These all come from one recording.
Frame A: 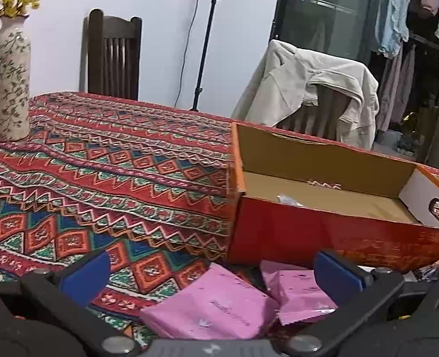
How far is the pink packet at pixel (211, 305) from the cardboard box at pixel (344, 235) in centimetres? 13.1
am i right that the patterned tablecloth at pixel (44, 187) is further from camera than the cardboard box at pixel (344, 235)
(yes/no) yes
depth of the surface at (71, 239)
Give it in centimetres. 25.3
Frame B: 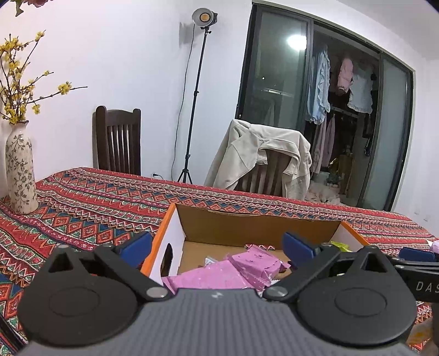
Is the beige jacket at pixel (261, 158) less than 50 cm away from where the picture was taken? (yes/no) no
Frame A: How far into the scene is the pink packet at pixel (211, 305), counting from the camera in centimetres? 19.9
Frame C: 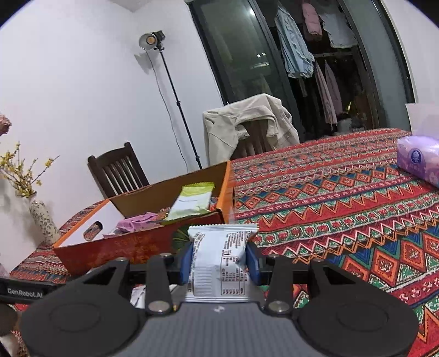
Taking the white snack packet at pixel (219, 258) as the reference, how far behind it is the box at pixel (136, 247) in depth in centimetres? 11.8
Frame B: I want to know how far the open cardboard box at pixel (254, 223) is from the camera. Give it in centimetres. 33.9
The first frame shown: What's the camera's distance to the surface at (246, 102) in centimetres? 128.1
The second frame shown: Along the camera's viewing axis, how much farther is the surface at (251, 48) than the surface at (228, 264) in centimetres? 141.9
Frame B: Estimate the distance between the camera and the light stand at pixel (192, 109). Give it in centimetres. 166.6
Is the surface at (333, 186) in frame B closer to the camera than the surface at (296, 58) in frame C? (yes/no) no
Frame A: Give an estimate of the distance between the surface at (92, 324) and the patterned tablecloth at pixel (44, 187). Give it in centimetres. 29.9
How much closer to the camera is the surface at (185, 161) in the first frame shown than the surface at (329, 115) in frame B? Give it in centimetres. 231.8
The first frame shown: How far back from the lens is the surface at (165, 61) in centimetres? 152.0
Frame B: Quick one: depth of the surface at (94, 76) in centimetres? 60.6
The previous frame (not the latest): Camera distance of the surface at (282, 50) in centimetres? 168.6
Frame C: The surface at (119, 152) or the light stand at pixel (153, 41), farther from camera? light stand at pixel (153, 41)
